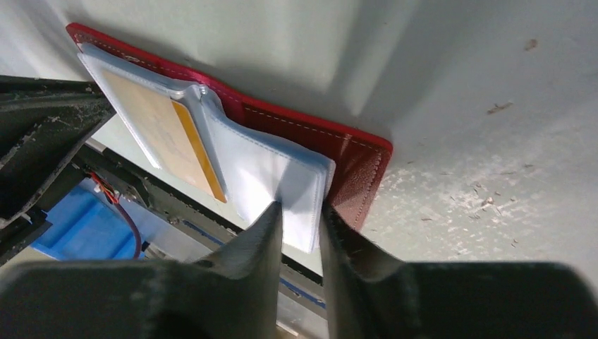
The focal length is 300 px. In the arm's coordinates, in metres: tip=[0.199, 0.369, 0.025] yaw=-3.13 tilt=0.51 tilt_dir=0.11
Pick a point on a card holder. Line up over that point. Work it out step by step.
Card holder: at (269, 169)
Where the gripper would land: (300, 205)
Gap right in the image ≈ -0.012 m
Gap up in the image ≈ 0.026 m
Image right, in the arm's axes = (cos(yaw), sin(yaw)) = (cos(-3.13), sin(-3.13)) = (-1.000, -0.012)
Image up, in the arm's axes = (-sin(yaw), cos(yaw)) = (0.012, -1.000)
Move = gap right × image right + gap up × image up = -0.012 × (-1.000, -0.012) + 0.026 × (0.012, -1.000) = (0.012, -0.026) m
Goal = tip + move = (0.199, 0.369) + (0.012, -0.026) = (0.211, 0.343) m
Distance to move = √(0.012² + (-0.026)²) = 0.029 m
Lined up to begin with (within 0.02 m)? 0.029 ≥ 0.02, so no
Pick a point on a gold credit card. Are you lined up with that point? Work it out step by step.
Gold credit card: at (159, 116)
Where the gripper would land: (300, 205)
Gap right in the image ≈ -0.076 m
Gap up in the image ≈ 0.028 m
Image right, in the arm's axes = (cos(yaw), sin(yaw)) = (cos(-3.13), sin(-3.13)) = (-1.000, -0.012)
Image up, in the arm's axes = (-sin(yaw), cos(yaw)) = (0.012, -1.000)
Move = gap right × image right + gap up × image up = -0.076 × (-1.000, -0.012) + 0.028 × (0.012, -1.000) = (0.076, -0.027) m
Goal = tip + move = (0.199, 0.369) + (0.076, -0.027) = (0.275, 0.342) m
Distance to move = √(0.076² + (-0.027)²) = 0.081 m
Lined up (within 0.02 m)? 0.081 ≥ 0.02, so no
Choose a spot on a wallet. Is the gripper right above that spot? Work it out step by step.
Wallet: at (359, 152)
Where the gripper would land: (300, 205)
Gap right in the image ≈ 0.022 m
Gap up in the image ≈ 0.046 m
Image right, in the arm's axes = (cos(yaw), sin(yaw)) = (cos(-3.13), sin(-3.13)) = (-1.000, -0.012)
Image up, in the arm's axes = (-sin(yaw), cos(yaw)) = (0.012, -1.000)
Move = gap right × image right + gap up × image up = 0.022 × (-1.000, -0.012) + 0.046 × (0.012, -1.000) = (-0.021, -0.046) m
Goal = tip + move = (0.199, 0.369) + (-0.021, -0.046) = (0.178, 0.323) m
Distance to move = √((-0.021)² + (-0.046)²) = 0.051 m
Lined up (within 0.02 m)? 0.051 ≥ 0.02, so no
